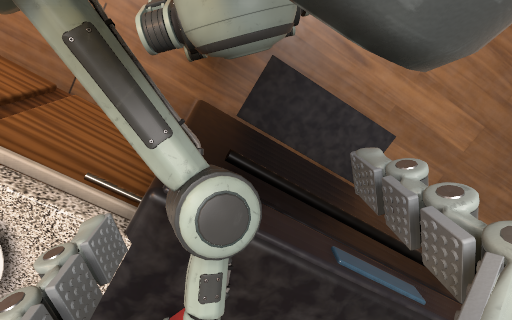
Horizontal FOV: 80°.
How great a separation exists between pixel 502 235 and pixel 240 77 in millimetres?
1230

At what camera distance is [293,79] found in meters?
1.258

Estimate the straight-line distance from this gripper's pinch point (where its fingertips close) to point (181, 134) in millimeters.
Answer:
154

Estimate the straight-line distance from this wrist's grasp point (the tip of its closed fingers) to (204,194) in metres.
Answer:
0.128

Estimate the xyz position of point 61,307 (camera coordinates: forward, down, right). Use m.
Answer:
(0.103, 0.050, -0.066)

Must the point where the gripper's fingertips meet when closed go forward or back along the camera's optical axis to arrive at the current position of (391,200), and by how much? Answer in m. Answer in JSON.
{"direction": "back", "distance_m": 0.037}

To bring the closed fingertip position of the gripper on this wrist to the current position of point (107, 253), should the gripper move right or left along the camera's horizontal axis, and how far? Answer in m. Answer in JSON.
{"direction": "left", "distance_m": 0.056}

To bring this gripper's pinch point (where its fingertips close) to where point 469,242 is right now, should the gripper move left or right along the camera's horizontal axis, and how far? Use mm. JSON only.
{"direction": "right", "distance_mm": 64}

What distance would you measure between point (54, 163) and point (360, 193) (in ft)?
2.587

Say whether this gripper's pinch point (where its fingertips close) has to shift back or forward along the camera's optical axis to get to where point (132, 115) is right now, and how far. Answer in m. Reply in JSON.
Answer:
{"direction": "forward", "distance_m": 0.108}

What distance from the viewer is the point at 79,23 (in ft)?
0.774

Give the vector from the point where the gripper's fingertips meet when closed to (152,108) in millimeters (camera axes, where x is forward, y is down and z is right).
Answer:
(115, -65, -80)

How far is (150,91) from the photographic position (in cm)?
26.9

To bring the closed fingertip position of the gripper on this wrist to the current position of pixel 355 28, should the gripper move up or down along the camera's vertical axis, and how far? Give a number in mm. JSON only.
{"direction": "up", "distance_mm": 33}

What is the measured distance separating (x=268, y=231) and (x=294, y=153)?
83.5cm

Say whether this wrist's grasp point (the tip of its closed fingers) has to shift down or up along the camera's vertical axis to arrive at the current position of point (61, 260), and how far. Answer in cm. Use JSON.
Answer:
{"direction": "down", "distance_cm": 1.7}

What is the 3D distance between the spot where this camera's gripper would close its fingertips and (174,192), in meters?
0.166

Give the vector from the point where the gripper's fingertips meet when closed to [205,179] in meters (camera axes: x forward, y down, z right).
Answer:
(0.129, -0.003, -0.036)

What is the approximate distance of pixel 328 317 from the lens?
1.961 feet

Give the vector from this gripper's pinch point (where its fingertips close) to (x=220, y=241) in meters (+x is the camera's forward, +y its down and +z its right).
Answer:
(0.128, 0.054, -0.023)
